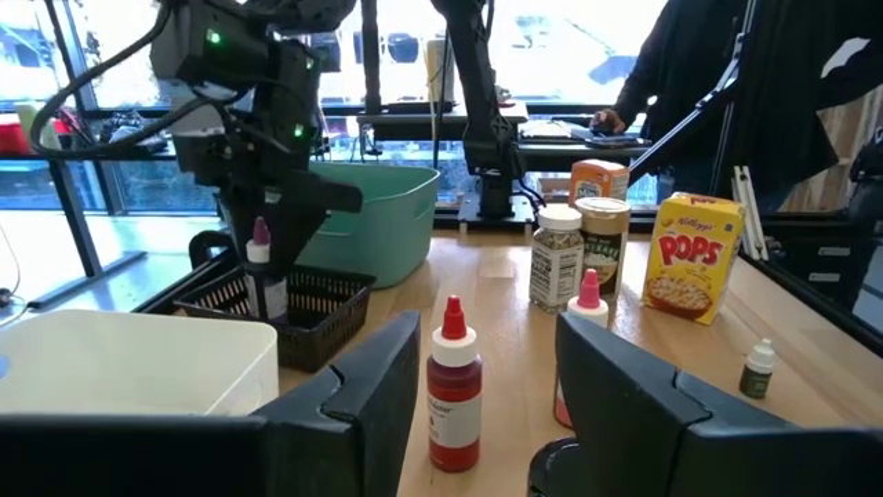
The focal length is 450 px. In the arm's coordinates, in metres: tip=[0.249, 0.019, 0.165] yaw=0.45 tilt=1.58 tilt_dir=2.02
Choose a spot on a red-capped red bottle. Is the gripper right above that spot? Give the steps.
Red-capped red bottle: pixel (455, 359)
Where the gripper would land: below the image
Offset right in the image ~ -0.002 m
Offset up in the image ~ 0.131 m
Image right, in the arm's axes = (cos(yaw), sin(yaw)) = (cos(0.45), sin(0.45)) = (0.900, 0.435)
Image up, in the arm's axes = (-sin(yaw), cos(yaw)) = (-0.435, 0.900)
Move = offset right * image right + offset up * image up = -0.002 * (0.900, 0.435) + 0.131 * (-0.435, 0.900) = (-0.059, 0.117) m
Goal = tip + move = (0.249, 0.019) + (-0.059, 0.117) = (0.190, 0.136) m
Distance to move = sqrt((-0.059)**2 + 0.117**2) = 0.131 m
Lined up (within 0.02 m)? 0.131 >= 0.02, so no
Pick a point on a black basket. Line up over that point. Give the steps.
Black basket: pixel (329, 294)
Where the gripper would land: below the image
Offset right in the image ~ -0.132 m
Offset up in the image ~ 0.335 m
Image right, in the arm's axes = (cos(yaw), sin(yaw)) = (cos(0.45), sin(0.45)) = (0.900, 0.435)
Image up, in the arm's axes = (-sin(yaw), cos(yaw)) = (-0.435, 0.900)
Move = offset right * image right + offset up * image up = -0.132 * (0.900, 0.435) + 0.335 * (-0.435, 0.900) = (-0.265, 0.244) m
Goal = tip + move = (0.249, 0.019) + (-0.265, 0.244) = (-0.016, 0.263) m
Distance to move = sqrt((-0.265)**2 + 0.244**2) = 0.360 m
Lined up before moving (within 0.02 m)? 0.360 >= 0.02, so no
